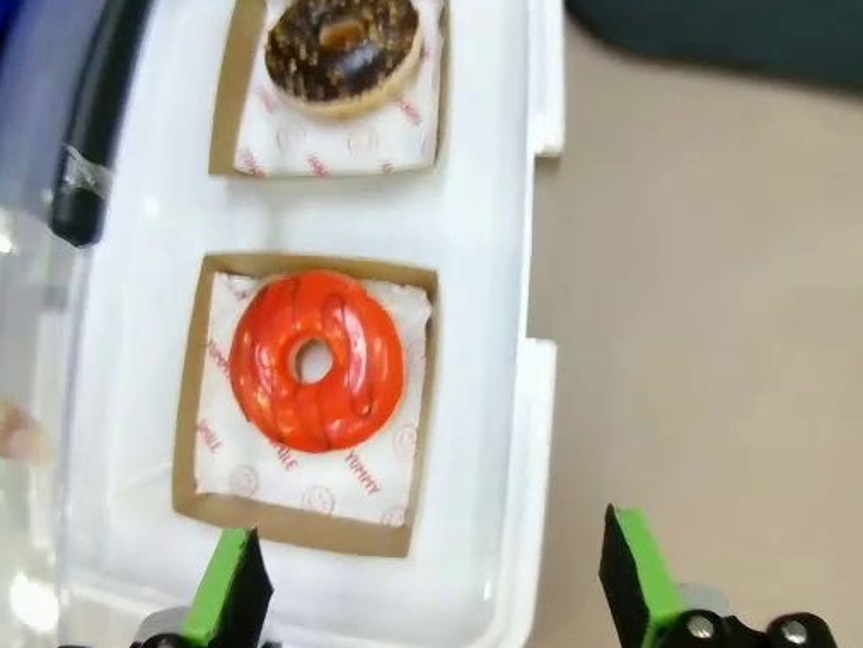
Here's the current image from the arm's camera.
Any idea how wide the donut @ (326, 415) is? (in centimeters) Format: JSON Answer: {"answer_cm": 8.9}
